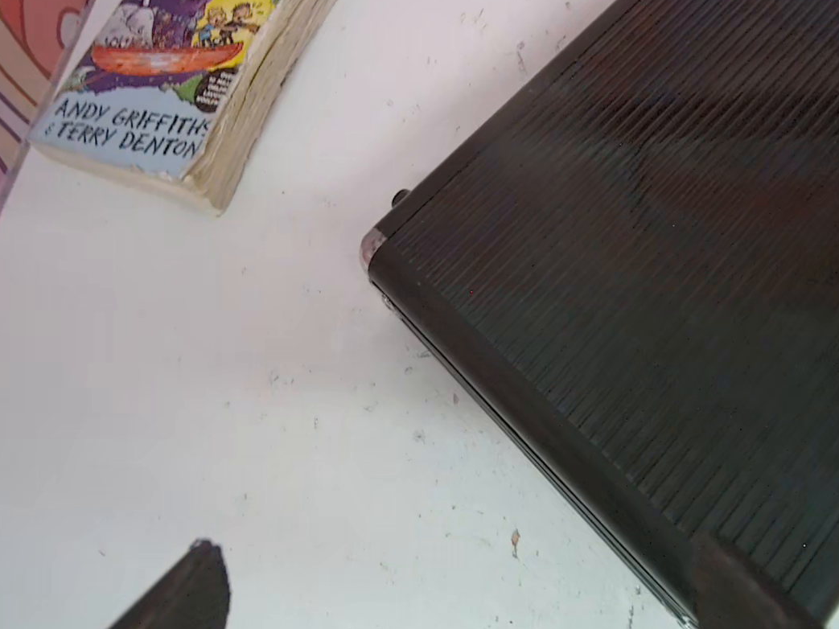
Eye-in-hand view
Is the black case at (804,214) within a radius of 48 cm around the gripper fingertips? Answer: yes
